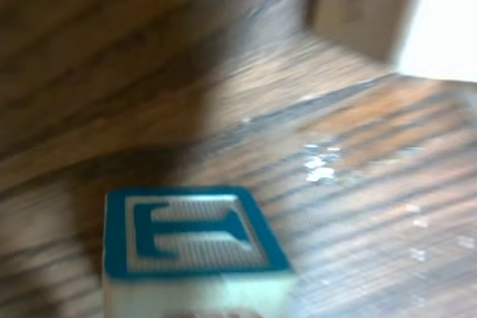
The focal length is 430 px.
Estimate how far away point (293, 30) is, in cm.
7.5
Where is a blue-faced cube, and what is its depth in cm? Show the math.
Pixel: (197, 267)
Edges: (106, 301), (289, 295)
Span in pixels = sqrt((289 - 106)**2 + (301 - 295)**2) = 183 px
True span ~ 2.8 cm
Depth = focal length * true span / span in pixels = 430 * 2.8 / 183 = 6.6 cm
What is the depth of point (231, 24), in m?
0.073
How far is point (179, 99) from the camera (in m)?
0.079
